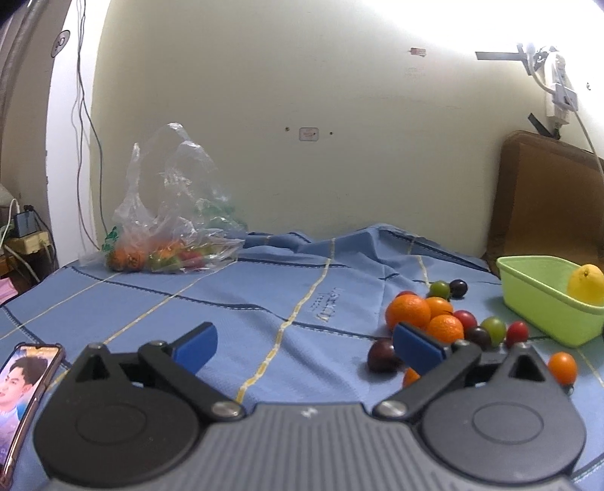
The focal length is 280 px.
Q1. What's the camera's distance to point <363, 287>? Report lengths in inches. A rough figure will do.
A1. About 13in.

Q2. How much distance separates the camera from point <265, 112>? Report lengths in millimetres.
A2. About 444mm.

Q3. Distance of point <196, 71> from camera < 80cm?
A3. Yes.

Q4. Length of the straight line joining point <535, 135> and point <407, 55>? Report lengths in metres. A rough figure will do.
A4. About 0.28m.

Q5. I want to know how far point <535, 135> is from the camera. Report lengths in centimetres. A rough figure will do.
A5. About 35cm.

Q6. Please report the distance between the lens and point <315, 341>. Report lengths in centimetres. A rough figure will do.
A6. About 23cm.

